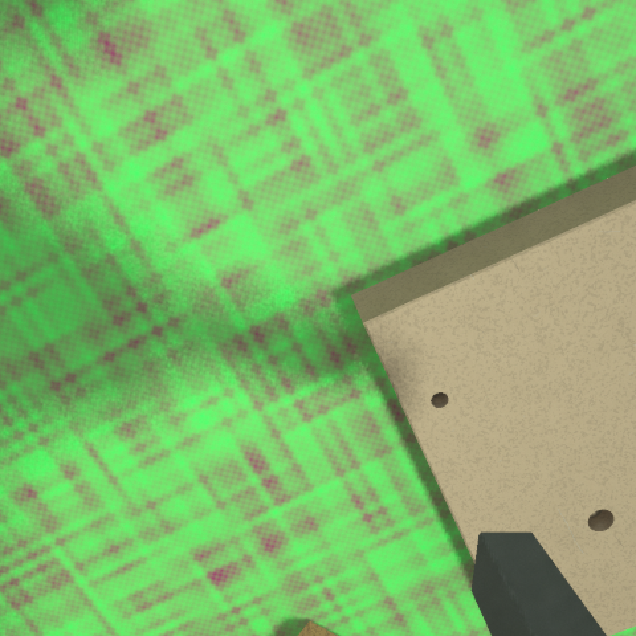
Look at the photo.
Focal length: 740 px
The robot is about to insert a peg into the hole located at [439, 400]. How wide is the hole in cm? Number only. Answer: 0.4
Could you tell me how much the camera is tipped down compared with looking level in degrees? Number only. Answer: 69
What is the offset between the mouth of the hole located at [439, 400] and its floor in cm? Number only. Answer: 0.6
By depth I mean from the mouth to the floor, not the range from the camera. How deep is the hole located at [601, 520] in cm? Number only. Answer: 0.6
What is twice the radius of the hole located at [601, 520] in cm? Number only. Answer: 0.7
